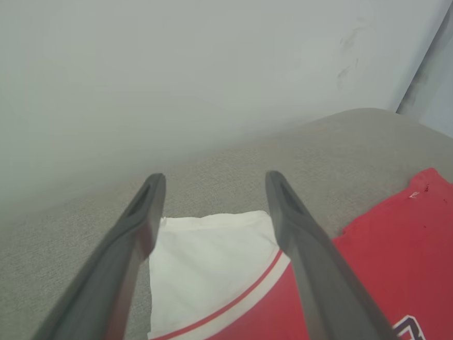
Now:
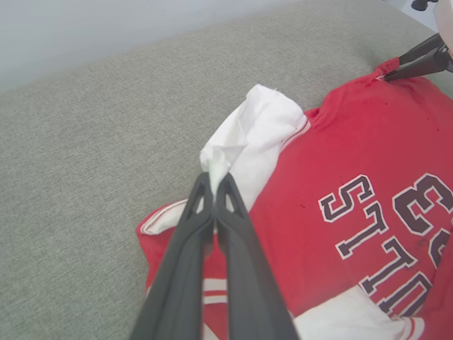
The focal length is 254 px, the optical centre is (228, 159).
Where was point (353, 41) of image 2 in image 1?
[379, 158]
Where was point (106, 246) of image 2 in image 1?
out of view
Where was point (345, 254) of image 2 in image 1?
out of view
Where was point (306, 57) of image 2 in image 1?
[333, 176]
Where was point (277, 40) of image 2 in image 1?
[303, 159]
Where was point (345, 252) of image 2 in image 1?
out of view
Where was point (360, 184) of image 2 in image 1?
[407, 329]
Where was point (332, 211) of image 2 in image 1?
out of view
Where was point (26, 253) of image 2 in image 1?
out of view
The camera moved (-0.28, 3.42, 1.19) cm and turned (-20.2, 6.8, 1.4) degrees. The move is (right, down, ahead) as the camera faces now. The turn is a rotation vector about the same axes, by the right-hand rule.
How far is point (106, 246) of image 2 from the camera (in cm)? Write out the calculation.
In image 1: out of view, so can't triangulate
Estimated depth ≈ 19.3 cm
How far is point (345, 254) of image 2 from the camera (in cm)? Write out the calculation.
In image 1: out of view, so can't triangulate
Estimated depth ≈ 21.3 cm
